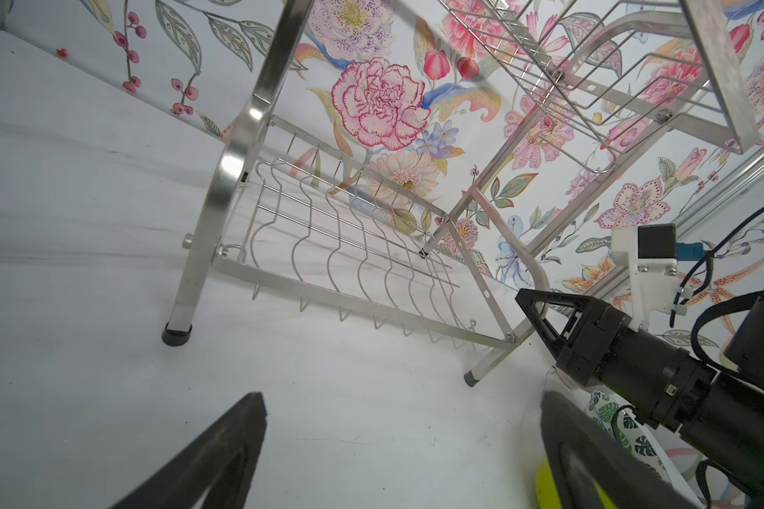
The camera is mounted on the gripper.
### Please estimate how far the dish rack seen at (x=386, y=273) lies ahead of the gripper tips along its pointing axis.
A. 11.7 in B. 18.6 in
A

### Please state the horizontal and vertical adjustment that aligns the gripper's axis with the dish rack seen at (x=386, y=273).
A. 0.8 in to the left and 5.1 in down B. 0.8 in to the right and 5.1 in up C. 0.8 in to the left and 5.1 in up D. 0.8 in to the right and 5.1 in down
A

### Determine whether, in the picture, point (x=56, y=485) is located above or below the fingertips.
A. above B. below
B

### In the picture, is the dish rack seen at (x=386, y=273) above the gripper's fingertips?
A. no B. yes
B

